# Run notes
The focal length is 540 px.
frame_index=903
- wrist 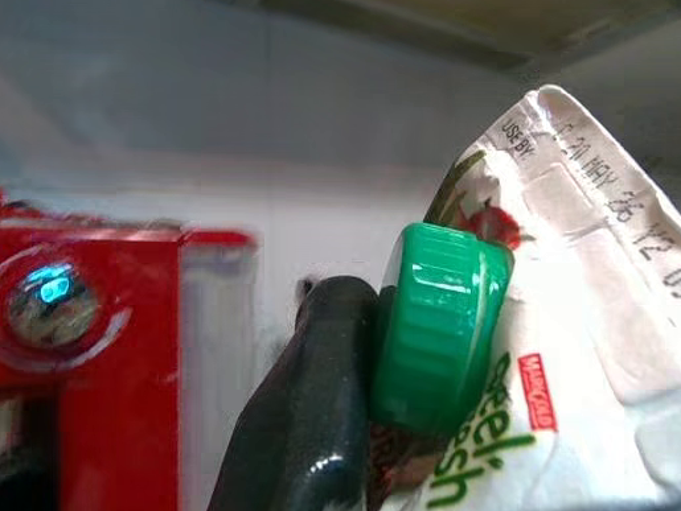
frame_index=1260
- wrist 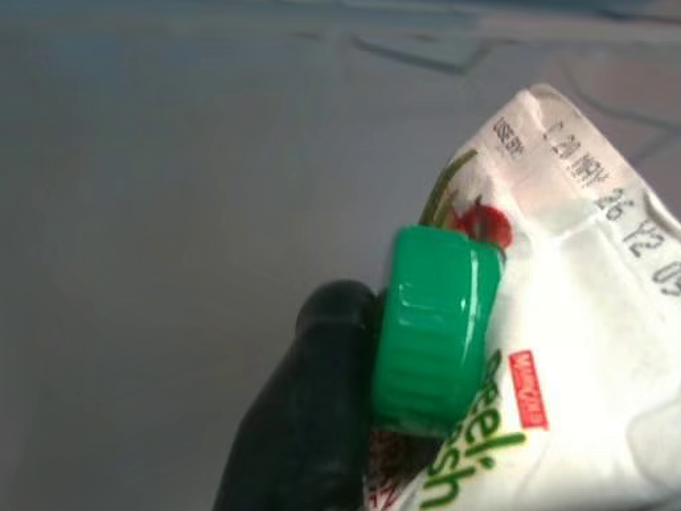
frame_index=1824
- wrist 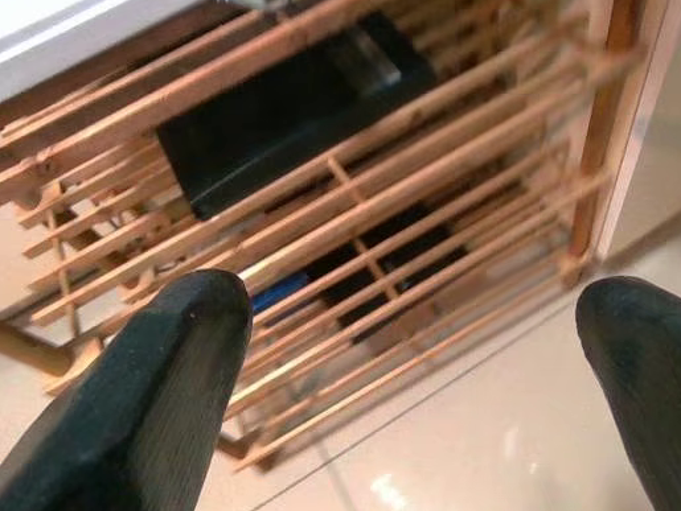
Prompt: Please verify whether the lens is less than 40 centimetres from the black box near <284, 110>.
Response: no

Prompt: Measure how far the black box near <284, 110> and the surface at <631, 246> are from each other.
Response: roughly 65.4 centimetres

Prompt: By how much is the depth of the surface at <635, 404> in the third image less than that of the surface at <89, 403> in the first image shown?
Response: 25.8 centimetres

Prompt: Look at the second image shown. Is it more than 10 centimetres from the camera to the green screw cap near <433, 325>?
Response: no

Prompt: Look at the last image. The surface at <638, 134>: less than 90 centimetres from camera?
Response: yes

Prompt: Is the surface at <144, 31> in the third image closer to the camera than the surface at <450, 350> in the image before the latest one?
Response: no

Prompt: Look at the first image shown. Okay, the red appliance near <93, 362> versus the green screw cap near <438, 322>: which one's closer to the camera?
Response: the green screw cap

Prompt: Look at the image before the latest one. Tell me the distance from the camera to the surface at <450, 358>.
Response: roughly 6.5 centimetres

